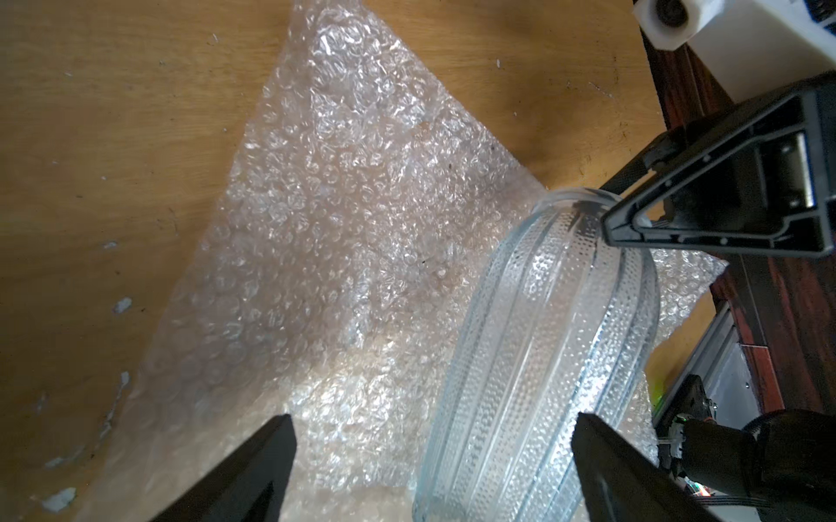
fingertip-to-bubble wrap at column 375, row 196 distance (centimeters) = 13.5
